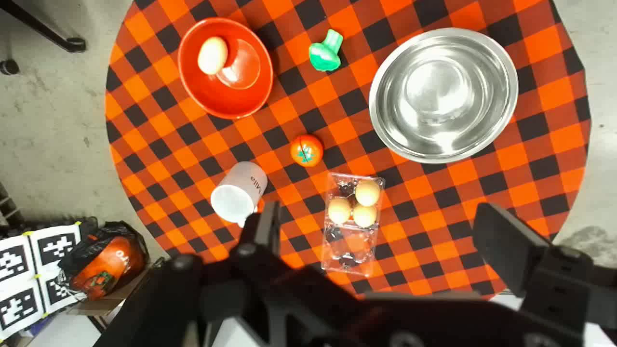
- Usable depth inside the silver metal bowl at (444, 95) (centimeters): 7.5
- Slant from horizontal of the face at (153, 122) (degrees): 0
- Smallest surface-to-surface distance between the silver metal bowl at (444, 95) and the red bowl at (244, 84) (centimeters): 15.8
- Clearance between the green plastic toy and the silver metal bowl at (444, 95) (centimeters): 6.0
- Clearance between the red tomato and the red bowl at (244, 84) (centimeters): 8.2
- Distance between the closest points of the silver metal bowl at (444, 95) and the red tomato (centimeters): 11.1
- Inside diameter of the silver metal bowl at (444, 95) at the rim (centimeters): 18.1
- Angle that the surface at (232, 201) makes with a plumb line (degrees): 85
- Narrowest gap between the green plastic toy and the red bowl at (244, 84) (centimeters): 6.6
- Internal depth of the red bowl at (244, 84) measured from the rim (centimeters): 5.4
